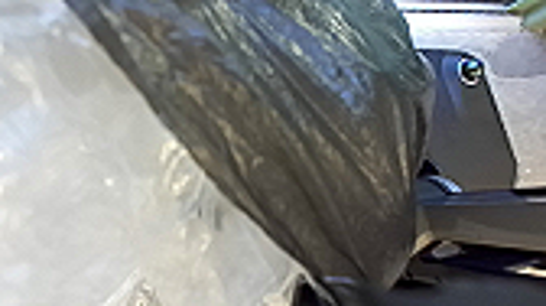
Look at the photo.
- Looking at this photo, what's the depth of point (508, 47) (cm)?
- That's 106.1 centimetres.
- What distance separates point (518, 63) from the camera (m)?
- Somewhere near 1.060 metres.
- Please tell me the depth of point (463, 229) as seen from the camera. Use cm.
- Looks like 24.1 centimetres.
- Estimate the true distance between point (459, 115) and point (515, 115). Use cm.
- Roughly 68.6 centimetres in a straight line.
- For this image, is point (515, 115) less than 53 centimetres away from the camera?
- No
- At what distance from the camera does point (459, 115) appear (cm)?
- Roughly 54.6 centimetres from the viewpoint.
